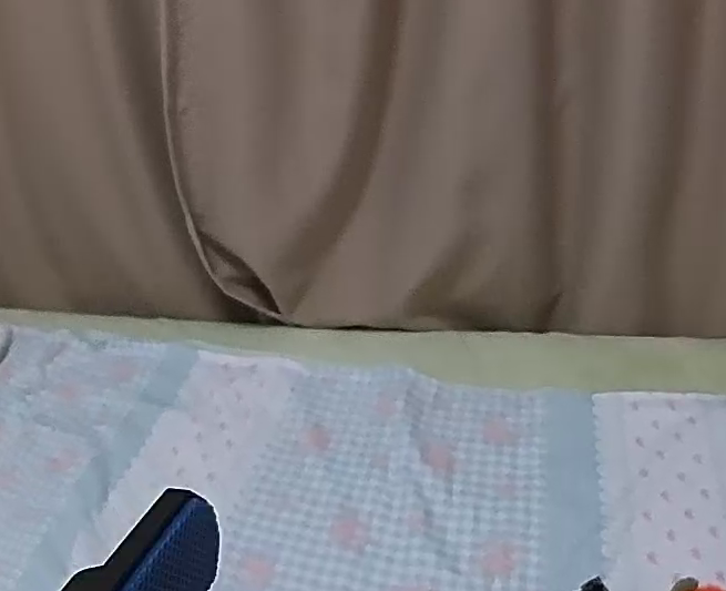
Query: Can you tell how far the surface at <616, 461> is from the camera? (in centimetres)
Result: Depth: 83.5 centimetres.
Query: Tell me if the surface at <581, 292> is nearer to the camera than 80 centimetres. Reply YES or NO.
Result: NO
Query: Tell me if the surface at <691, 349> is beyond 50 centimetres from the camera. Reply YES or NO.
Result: YES
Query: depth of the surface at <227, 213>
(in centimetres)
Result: I'd estimate 103.9 centimetres.
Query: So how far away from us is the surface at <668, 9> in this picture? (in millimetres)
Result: I'd estimate 792 millimetres.
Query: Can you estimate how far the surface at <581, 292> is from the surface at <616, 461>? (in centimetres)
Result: It comes to 31.3 centimetres.
